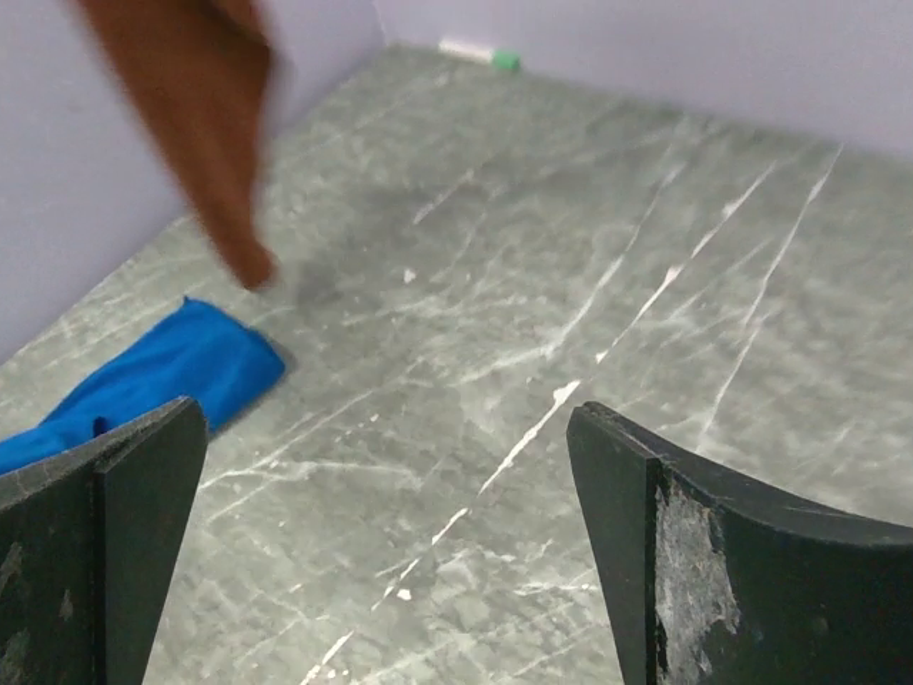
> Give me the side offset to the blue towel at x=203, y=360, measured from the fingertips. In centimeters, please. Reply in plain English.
Compared with the fingertips, the blue towel at x=203, y=360 sits off to the side by 17.5 cm left.
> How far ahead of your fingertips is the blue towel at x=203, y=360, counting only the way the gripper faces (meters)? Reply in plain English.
The forward distance from the fingertips along the gripper's axis to the blue towel at x=203, y=360 is 0.252 m.
